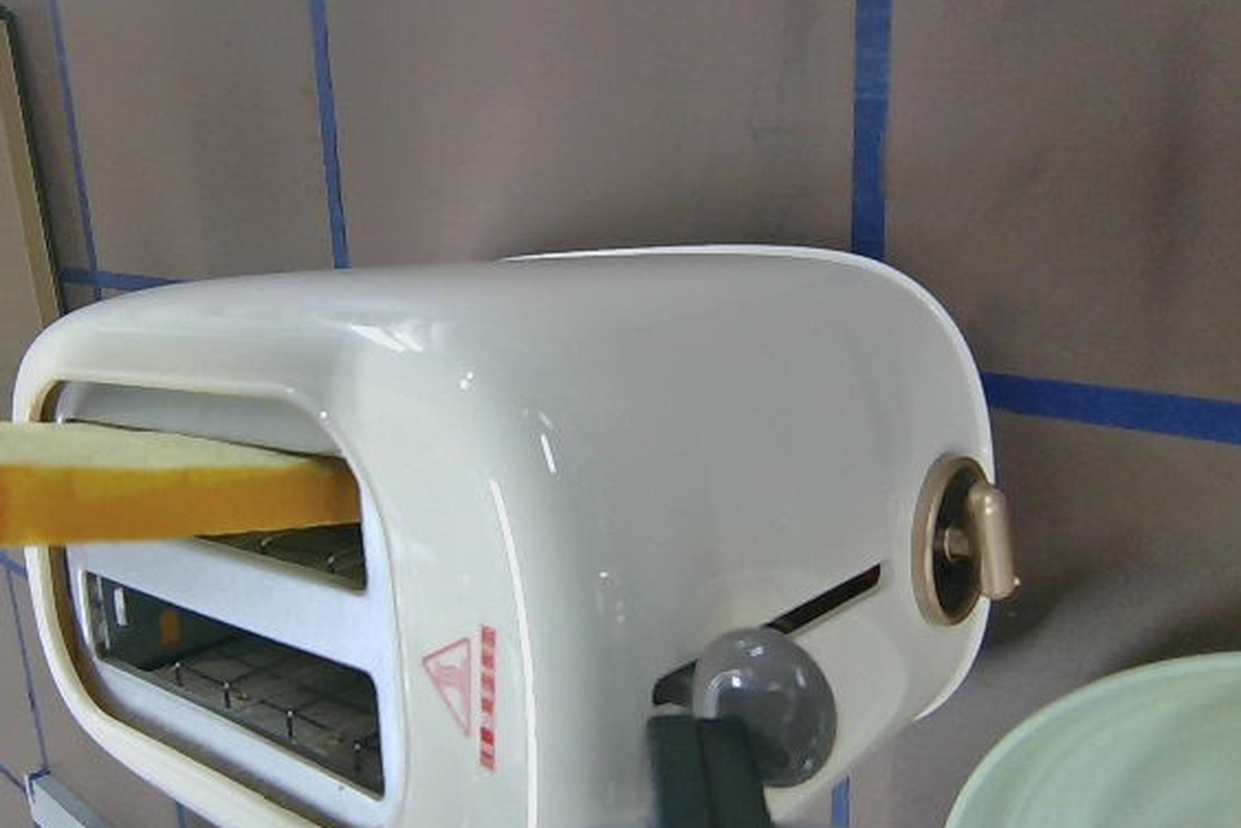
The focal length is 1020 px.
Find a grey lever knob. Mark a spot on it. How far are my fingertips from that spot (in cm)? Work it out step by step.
Where the fingertips would meet: pixel (698, 787), depth ≈ 16.0 cm
Grey lever knob: pixel (762, 696), depth ≈ 15.1 cm
Ahead = object depth − fingertip depth = 15.1 − 16.0 = -0.9 cm
Right of the fingertips ≈ 0.9 cm
Down from the fingertips ≈ -1.7 cm
Total distance = √(ahead² + right² + down²) = √((-0.9)² + 0.9² + (-1.7)²) = 2.1 cm
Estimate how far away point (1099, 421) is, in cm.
25.6
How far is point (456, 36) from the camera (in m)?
0.367
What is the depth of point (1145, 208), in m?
0.239
